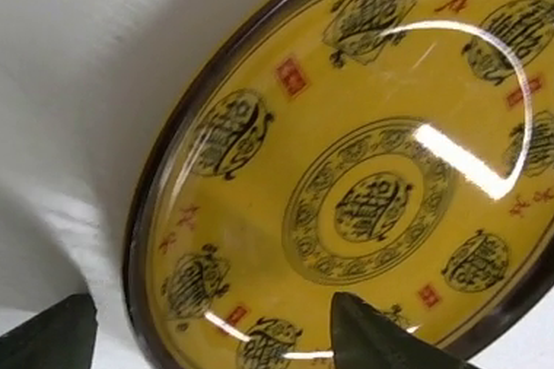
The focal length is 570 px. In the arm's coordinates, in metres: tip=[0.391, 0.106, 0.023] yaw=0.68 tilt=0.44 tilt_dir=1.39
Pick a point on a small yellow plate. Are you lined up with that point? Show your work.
Small yellow plate: pixel (408, 139)
Where the gripper would land: (205, 299)
Offset right in the picture ~ 0.057 m
Offset up in the picture ~ 0.036 m
Picture right, in the arm's axes = (cos(yaw), sin(yaw)) = (cos(0.68), sin(0.68)) = (0.778, 0.629)
Picture up, in the arm's axes = (-sin(yaw), cos(yaw)) = (-0.629, 0.778)
Move = offset right * picture right + offset up * picture up = 0.057 * (0.778, 0.629) + 0.036 * (-0.629, 0.778) = (0.022, 0.064) m
Goal = tip + move = (0.391, 0.106) + (0.022, 0.064) = (0.413, 0.170) m
Length of the move = sqrt(0.022**2 + 0.064**2) = 0.068 m
Lined up (within 0.02 m)? 0.068 >= 0.02, so no
